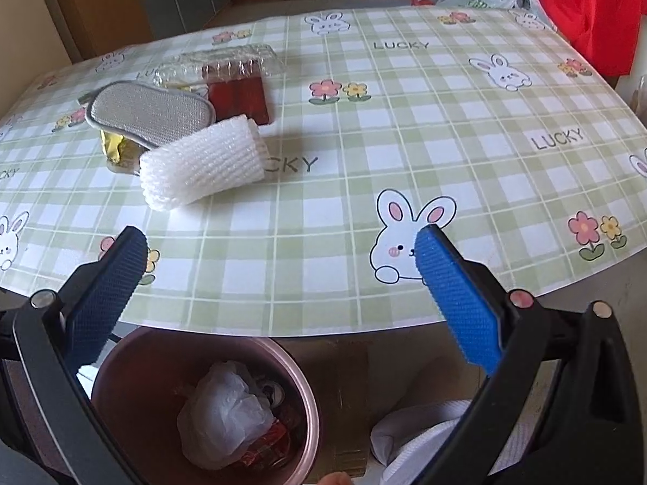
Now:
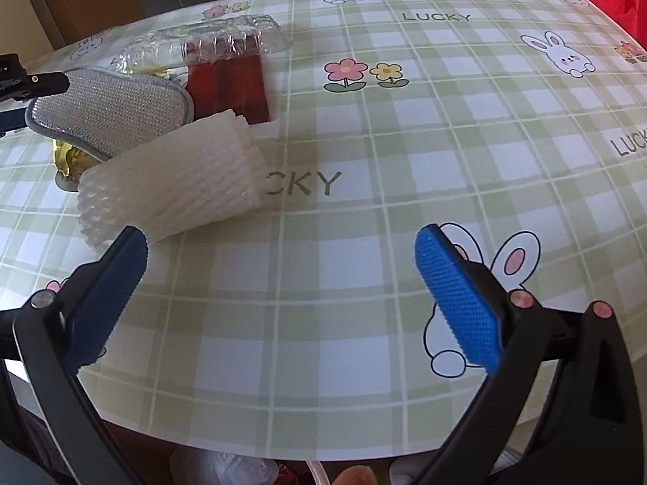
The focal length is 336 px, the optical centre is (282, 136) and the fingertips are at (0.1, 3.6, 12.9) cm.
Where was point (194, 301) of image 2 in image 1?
[220, 238]
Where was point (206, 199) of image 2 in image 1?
[230, 171]
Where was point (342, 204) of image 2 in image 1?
[318, 177]
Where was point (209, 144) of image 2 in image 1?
[231, 137]
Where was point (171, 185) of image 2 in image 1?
[206, 163]
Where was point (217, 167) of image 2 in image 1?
[237, 151]
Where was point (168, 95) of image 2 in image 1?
[195, 104]
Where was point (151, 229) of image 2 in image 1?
[192, 191]
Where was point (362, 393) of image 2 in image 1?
[330, 291]
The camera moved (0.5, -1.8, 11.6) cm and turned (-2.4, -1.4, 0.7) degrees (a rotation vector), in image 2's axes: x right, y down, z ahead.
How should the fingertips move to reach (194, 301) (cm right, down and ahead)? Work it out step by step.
Match in image 1: (220, 238)
Lens distortion: too large to triangulate
Depth ≈ 17.9 cm
Right of the camera ≈ -5.3 cm
Down from the camera ≈ 9.9 cm
From the fingertips = (right, down, depth) − fingertips = (-5.3, 9.9, 17.9) − (0.1, 3.6, 12.9) = (-5.4, 6.3, 5.0) cm
Between the fingers? no
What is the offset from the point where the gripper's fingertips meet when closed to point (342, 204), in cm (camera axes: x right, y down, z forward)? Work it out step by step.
Match in image 1: (318, 177)
Lens distortion: small
Corrected for the turn = (318, 177) rotated by (2.4, 1.4, -0.7) degrees = (327, 162)
Shift in y = 162 − 204 = -42 px
Pixels from centre = 162 − 136 = 26 px
Depth = (focal length × move down − pixels from centre × move ahead) ÷ shift = (336 × (-1.8) − 26 × 11.6) ÷ (-42) = (-604.8 − 301.6) ÷ (-42) = -906.4 ÷ (-42) = 21.6 cm
Right of the camera = (x − centre x) × depth ÷ focal length = (342 − 282) × 21.6 ÷ 336 = 3.9 cm
Down from the camera = (y − centre y) × depth ÷ focal length = (204 − 136) × 21.6 ÷ 336 = 4.4 cm
From the fingertips = (right, down, depth) − fingertips = (3.9, 4.4, 21.6) − (0.1, 3.6, 12.9) = (3.8, 0.8, 8.7) cm
Between the fingers? no
